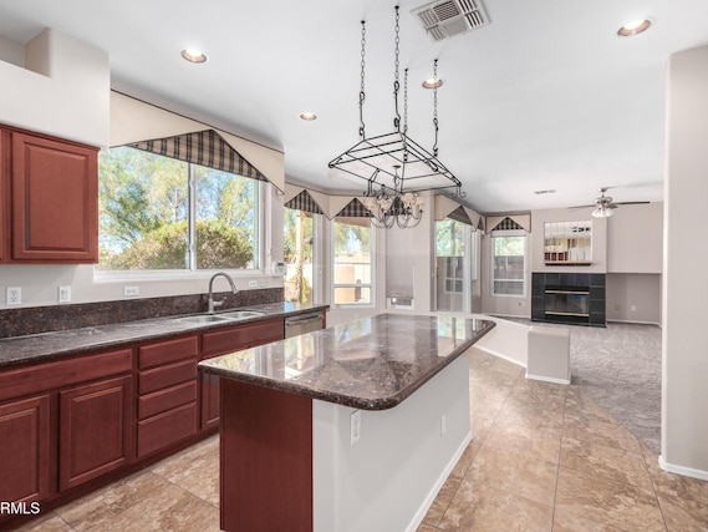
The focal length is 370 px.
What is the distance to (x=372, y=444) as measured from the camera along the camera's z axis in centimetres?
160

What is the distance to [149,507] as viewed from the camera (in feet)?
6.72

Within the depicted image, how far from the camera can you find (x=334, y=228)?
6094mm

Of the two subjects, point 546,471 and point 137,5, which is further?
point 546,471

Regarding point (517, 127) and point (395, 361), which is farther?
point (517, 127)

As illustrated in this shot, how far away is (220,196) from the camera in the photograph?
12.2 ft

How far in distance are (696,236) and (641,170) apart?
3.48m

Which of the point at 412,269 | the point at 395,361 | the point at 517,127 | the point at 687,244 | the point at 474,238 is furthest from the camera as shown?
the point at 474,238

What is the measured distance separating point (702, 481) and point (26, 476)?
3827 millimetres

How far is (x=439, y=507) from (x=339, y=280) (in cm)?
426

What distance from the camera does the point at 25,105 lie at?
2082 mm

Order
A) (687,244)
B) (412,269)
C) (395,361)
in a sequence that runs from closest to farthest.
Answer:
(395,361) < (687,244) < (412,269)

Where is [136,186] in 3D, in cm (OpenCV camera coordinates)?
(-176, -64, 301)

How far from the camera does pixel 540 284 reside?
8.50 meters

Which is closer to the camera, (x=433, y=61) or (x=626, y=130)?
(x=433, y=61)

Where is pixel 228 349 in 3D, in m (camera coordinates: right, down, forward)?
(-0.98, 0.65, 2.89)

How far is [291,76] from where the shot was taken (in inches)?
104

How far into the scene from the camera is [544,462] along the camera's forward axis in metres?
2.56

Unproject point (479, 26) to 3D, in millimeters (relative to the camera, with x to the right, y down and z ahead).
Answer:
(673, -1283, 2018)

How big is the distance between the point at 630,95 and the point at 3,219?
14.0 feet

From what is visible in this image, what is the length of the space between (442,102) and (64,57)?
2586 millimetres

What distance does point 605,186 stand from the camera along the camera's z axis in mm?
6133

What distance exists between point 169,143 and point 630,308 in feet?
31.3
